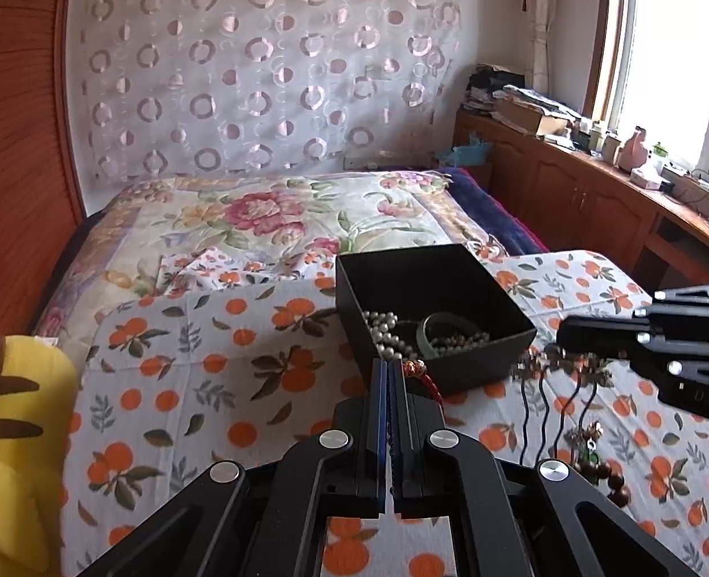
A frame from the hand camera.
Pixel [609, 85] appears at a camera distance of 4 feet.
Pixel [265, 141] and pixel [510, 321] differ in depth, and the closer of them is pixel [510, 321].
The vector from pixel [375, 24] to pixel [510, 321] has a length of 7 feet.
